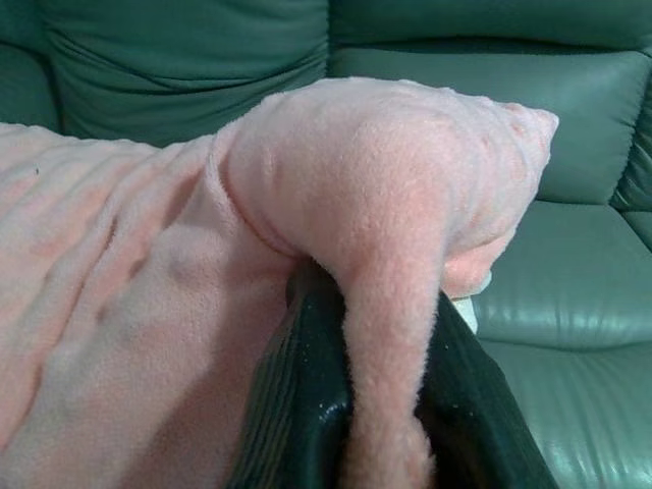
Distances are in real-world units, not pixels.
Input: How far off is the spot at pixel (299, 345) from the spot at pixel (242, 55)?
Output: A string stretched from the spot at pixel (242, 55) to the spot at pixel (299, 345) would measure 72.3 cm.
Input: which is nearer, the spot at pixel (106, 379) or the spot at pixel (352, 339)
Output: When the spot at pixel (106, 379) and the spot at pixel (352, 339) are compared by distance to the camera, the closer is the spot at pixel (352, 339).
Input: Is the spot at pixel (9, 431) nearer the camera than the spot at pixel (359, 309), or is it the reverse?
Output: Looking at the spot at pixel (9, 431) and the spot at pixel (359, 309), the camera sits closer to the spot at pixel (359, 309).
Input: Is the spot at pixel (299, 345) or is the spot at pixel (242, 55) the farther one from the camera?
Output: Given the spot at pixel (299, 345) and the spot at pixel (242, 55), the farther one from the lens is the spot at pixel (242, 55).
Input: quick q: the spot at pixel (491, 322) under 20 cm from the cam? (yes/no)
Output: No
